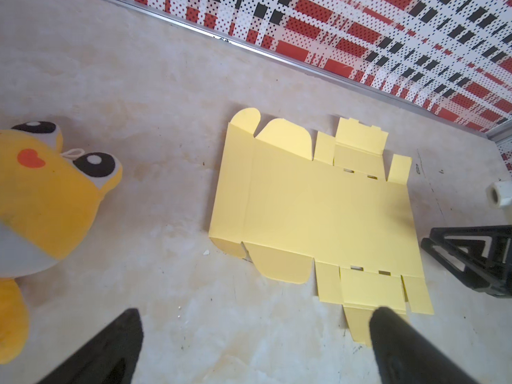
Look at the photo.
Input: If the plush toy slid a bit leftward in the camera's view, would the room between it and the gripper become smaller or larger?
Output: larger
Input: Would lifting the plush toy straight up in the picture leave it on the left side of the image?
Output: yes
